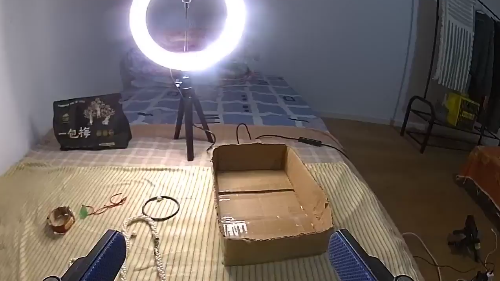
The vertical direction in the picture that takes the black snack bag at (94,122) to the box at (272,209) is down.
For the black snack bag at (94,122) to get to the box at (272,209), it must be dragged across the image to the right.
